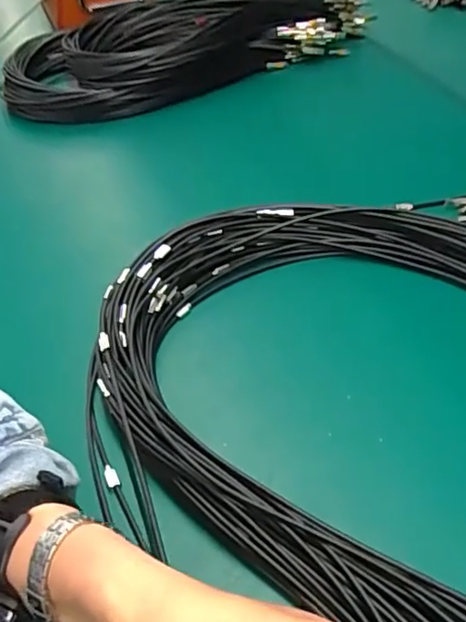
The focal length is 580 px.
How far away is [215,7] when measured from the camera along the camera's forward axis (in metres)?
0.892

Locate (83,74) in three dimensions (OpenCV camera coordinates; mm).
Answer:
(-202, -318, 808)

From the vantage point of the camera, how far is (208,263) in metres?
0.523

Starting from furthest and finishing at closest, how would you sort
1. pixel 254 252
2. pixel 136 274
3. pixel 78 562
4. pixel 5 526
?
pixel 254 252, pixel 136 274, pixel 5 526, pixel 78 562

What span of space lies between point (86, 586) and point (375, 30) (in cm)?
94.5

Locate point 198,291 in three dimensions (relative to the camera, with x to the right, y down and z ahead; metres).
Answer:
(-0.030, -0.017, 0.512)

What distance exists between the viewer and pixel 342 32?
3.069 ft

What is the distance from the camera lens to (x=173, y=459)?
1.196 feet

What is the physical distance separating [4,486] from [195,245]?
0.279 metres

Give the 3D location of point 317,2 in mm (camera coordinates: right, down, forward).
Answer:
(132, -476, 919)

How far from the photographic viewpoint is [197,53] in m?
0.810

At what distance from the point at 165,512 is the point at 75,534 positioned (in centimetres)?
10.2

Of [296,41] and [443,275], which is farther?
[296,41]

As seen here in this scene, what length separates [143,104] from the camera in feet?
2.605

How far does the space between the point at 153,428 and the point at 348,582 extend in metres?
0.155

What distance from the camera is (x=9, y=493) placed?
0.985 ft

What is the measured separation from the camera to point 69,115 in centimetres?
78.6

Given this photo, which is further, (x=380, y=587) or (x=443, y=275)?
(x=443, y=275)

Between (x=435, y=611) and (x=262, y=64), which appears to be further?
(x=262, y=64)

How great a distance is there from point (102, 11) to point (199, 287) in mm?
655

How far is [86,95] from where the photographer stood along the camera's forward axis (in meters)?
0.786

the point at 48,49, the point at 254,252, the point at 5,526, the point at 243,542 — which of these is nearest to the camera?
the point at 5,526

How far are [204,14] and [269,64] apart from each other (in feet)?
0.413
